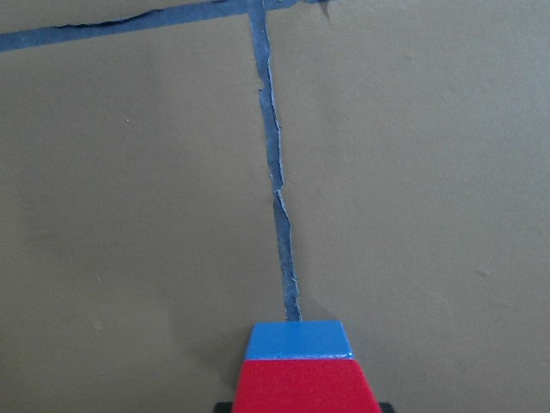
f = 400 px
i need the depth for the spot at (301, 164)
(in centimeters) About 22.5 cm.
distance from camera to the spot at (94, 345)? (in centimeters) About 23.4 cm.
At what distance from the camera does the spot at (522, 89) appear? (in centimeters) About 21.8 cm.
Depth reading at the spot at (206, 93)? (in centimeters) About 22.5 cm.
